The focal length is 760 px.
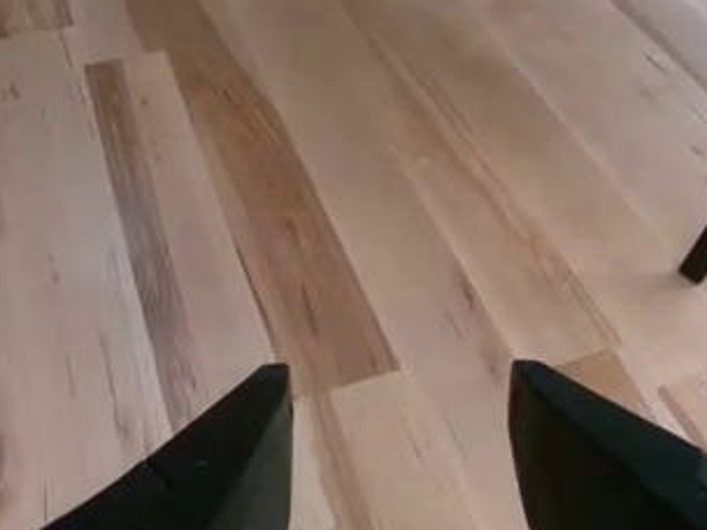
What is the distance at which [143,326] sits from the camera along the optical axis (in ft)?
0.976

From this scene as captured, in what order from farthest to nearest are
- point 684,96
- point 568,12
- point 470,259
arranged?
point 568,12, point 684,96, point 470,259

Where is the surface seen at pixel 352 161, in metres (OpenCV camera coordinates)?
(-0.001, -0.049, 0.363)

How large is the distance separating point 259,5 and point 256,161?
0.443 feet

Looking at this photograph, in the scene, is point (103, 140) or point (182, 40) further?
point (182, 40)

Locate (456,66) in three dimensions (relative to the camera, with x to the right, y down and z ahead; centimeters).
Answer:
(5.6, -10.9, 41.5)

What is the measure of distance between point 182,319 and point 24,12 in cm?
24.6

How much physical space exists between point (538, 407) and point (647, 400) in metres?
0.216

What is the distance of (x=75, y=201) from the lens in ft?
1.115

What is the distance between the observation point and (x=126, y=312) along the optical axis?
0.989 feet

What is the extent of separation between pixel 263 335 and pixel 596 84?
0.773 ft

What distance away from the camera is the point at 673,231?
0.343 m

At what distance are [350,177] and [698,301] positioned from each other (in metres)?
0.161

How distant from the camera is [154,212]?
33.8cm

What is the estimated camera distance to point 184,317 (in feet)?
0.990

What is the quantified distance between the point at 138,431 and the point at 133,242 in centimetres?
9.1

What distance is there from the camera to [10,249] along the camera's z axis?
32.0cm

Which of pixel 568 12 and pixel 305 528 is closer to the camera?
pixel 305 528

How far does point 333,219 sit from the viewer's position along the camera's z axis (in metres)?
0.339

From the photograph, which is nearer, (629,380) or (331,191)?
(629,380)

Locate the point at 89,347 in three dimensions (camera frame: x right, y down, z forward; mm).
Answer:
(-102, 32, 290)

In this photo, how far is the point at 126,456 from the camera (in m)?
0.263

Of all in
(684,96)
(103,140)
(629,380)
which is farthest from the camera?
(684,96)
